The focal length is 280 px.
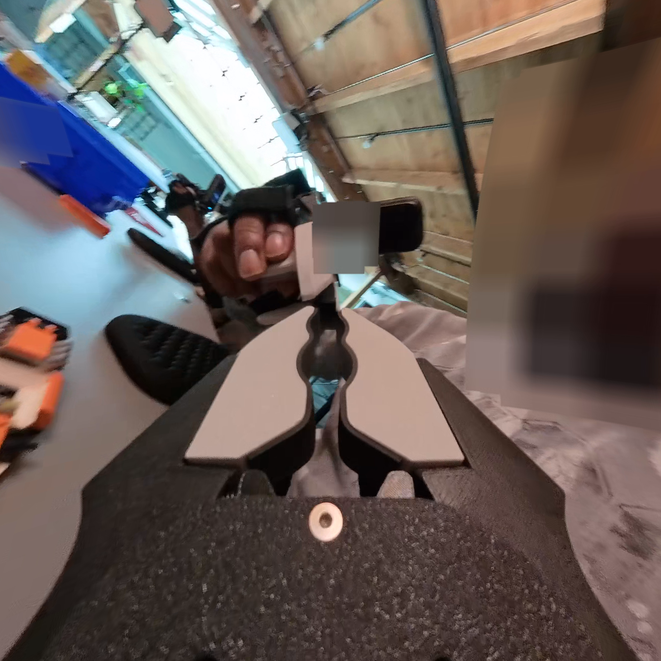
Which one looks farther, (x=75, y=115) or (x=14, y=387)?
(x=75, y=115)

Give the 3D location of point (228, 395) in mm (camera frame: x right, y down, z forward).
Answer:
(-29, 18, 79)

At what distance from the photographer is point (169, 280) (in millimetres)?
563

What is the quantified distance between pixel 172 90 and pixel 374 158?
3.58 m

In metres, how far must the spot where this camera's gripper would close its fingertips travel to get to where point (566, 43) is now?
3.10

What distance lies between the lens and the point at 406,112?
3.41 meters

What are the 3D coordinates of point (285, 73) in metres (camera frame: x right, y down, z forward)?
(-0.702, -3.984, 4.299)

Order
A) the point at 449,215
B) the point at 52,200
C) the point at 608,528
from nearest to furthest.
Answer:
the point at 608,528
the point at 52,200
the point at 449,215

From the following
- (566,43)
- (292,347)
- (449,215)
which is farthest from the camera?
(449,215)

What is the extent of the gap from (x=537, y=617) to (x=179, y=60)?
676.1 centimetres

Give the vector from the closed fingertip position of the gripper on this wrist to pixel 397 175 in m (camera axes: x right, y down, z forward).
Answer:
(1.032, -2.395, 4.145)

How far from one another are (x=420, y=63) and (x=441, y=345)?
3587mm

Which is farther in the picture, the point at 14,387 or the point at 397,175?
the point at 397,175

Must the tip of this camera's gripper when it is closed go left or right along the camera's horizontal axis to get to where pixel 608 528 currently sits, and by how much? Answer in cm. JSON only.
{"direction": "right", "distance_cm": 18.1}

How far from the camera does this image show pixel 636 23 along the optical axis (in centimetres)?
125.6

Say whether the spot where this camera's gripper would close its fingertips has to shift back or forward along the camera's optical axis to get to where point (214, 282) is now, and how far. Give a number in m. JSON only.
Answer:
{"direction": "forward", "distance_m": 0.074}

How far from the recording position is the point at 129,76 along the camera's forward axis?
444.4cm

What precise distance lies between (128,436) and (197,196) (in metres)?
0.67

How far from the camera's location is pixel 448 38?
8.027 feet

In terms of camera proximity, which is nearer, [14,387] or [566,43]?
[14,387]

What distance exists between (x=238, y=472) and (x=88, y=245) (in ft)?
1.60

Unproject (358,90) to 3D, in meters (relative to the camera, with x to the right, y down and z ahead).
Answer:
(0.347, -2.941, 3.392)

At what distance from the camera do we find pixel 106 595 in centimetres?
4.0

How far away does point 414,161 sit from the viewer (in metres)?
3.94

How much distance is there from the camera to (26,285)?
0.23 m

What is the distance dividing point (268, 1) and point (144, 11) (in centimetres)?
207.8

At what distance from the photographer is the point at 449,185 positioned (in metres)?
3.44
